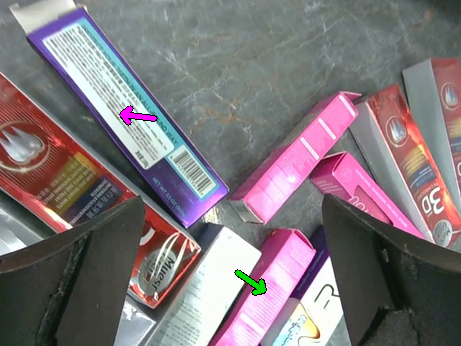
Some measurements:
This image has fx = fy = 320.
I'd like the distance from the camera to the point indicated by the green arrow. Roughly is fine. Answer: 27 centimetres.
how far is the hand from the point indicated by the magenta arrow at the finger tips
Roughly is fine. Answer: 14 centimetres.
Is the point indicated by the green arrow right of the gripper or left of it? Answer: Right.
